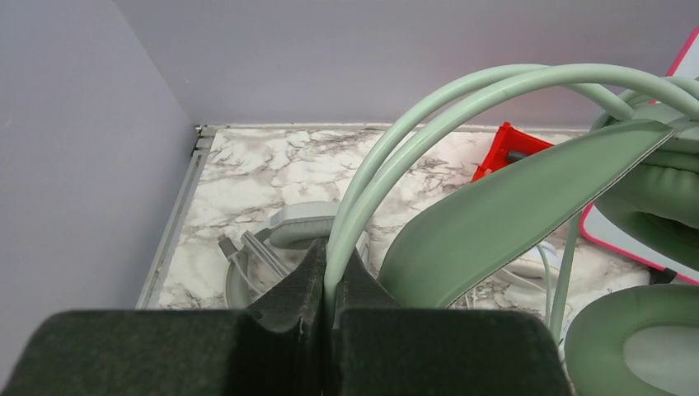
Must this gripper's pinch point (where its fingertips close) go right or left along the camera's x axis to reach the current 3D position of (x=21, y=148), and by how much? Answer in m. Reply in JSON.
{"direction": "left", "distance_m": 0.354}

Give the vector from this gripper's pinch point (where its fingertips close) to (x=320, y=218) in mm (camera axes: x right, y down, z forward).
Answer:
(-35, 2, 313)

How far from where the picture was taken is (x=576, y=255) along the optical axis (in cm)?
51.8

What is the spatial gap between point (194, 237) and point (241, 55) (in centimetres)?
30.4

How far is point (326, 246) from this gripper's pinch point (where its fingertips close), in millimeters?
17

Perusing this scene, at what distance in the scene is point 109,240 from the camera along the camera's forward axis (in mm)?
506

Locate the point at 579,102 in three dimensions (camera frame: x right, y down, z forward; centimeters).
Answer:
(38.3, -16.8, 59.8)

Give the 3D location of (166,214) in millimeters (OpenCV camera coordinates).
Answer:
(-335, 21, 638)

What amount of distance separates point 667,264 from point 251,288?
555 millimetres

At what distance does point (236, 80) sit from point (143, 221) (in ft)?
0.930

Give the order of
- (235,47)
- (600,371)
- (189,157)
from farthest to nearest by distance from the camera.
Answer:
(189,157) > (235,47) > (600,371)

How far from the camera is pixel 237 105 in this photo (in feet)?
2.201

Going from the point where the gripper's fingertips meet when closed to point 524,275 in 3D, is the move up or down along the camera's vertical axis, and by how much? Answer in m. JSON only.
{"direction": "down", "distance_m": 0.077}

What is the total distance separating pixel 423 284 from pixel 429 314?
82 mm

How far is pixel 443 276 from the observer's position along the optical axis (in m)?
0.109

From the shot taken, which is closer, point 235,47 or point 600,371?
point 600,371

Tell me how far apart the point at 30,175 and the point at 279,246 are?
28.9 cm

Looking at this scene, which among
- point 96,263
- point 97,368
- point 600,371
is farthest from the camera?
point 96,263

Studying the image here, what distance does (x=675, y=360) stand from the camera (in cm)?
16.3

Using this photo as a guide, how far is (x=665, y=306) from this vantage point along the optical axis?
0.586ft

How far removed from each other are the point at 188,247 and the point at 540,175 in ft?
1.837

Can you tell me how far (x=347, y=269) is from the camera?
10.6cm

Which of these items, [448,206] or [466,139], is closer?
[448,206]

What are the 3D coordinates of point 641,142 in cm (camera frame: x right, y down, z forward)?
(9.1, -1.9, 11.1)

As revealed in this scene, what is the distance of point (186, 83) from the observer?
633mm

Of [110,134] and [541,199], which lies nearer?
[541,199]

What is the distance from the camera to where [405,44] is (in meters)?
0.537
